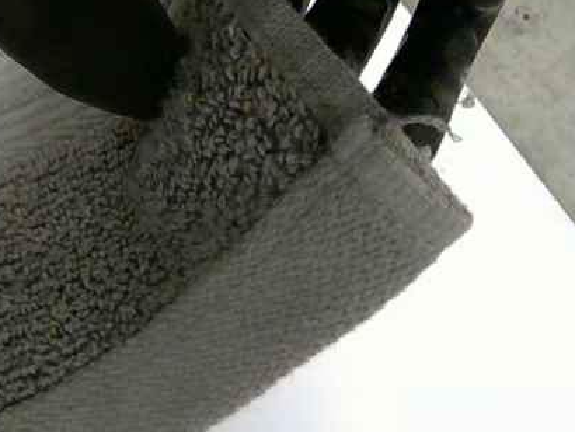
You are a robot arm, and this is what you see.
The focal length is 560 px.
<question>For this image, determine the depth of point (462, 174).</question>
<answer>45.7 cm</answer>
<question>Is point (571, 201) or point (462, 410) the nearer one?</question>
<answer>point (462, 410)</answer>
<question>camera-to-point (512, 101) minus camera-to-point (512, 278)?</question>
<answer>12.7 cm</answer>
<question>Determine the distance from point (512, 101) to point (571, 201).</question>
<answer>10.7 cm</answer>
<question>What's the depth to point (487, 379)?</question>
<answer>34.1 cm</answer>
